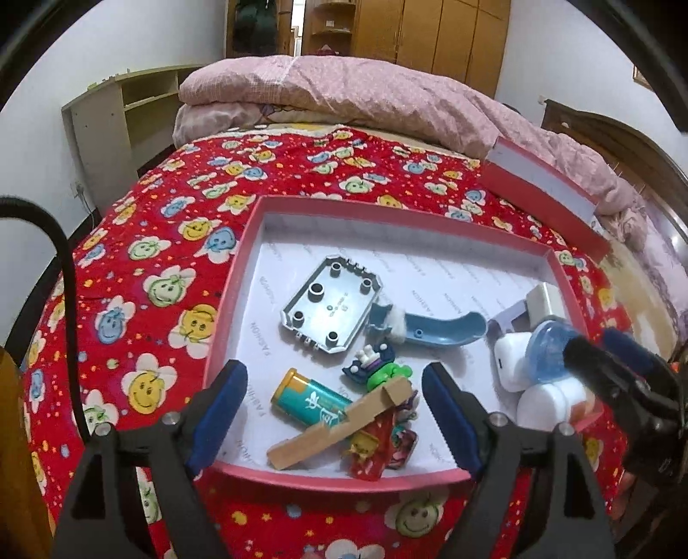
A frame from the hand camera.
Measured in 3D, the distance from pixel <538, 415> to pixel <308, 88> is 0.735 m.
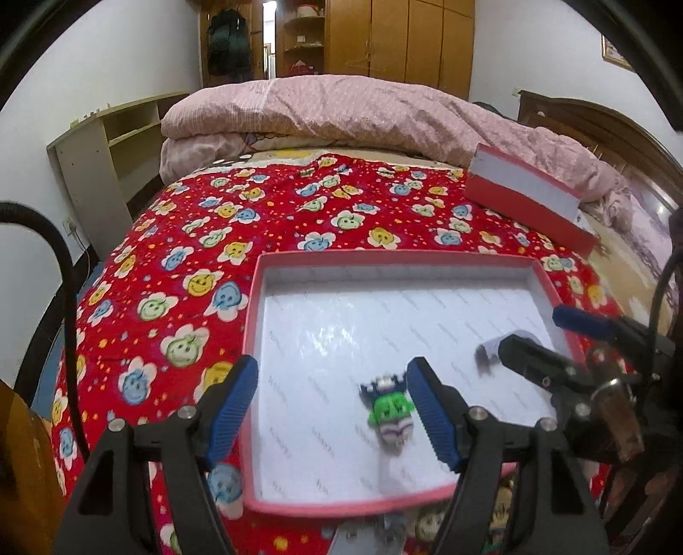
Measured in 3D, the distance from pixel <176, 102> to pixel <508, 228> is 1.976 m.
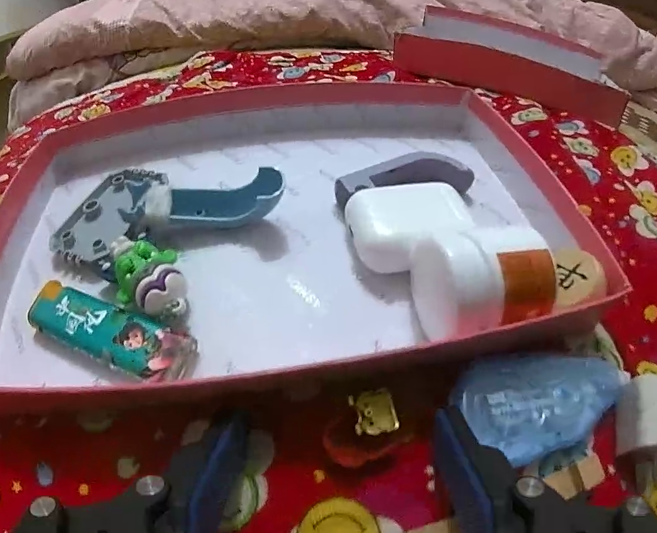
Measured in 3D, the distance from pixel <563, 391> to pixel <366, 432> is 0.073 m.
